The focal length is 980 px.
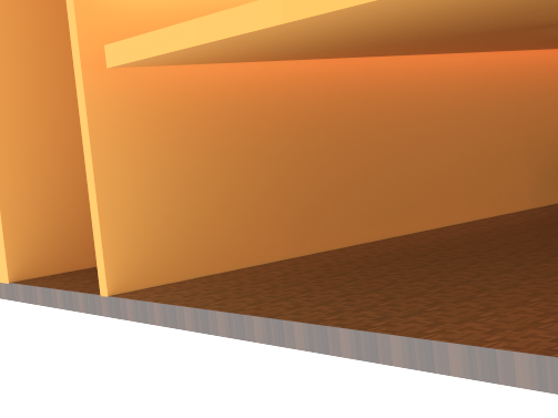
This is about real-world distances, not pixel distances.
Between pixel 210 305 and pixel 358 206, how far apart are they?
2.86m

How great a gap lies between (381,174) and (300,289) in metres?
2.74

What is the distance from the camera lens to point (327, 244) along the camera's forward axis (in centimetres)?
902

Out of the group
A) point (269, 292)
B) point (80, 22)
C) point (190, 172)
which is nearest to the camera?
point (269, 292)

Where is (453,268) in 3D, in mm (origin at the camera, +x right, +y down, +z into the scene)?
(1263, 436, 7082)

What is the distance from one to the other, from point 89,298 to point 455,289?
3.20 meters

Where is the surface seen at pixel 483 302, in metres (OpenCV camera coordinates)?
(1.19, 0.55, 5.70)

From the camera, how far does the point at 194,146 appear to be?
820 cm

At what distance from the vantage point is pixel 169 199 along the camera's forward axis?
8068 millimetres

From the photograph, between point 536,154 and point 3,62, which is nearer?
point 3,62

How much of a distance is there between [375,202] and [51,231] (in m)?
3.11

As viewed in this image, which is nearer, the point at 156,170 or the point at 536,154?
the point at 156,170

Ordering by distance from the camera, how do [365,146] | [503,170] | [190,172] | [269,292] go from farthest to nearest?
[503,170], [365,146], [190,172], [269,292]

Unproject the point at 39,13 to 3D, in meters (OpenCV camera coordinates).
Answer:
(-2.28, -1.87, 9.56)

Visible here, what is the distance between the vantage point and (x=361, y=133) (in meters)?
9.26

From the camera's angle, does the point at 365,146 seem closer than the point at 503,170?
Yes

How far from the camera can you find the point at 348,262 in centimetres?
809

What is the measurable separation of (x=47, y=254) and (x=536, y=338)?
6.04m

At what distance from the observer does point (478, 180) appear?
402 inches

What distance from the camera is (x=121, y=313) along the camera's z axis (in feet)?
24.9

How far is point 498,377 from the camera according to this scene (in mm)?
4540

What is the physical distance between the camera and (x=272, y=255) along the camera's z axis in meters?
8.66

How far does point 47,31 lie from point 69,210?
5.68ft
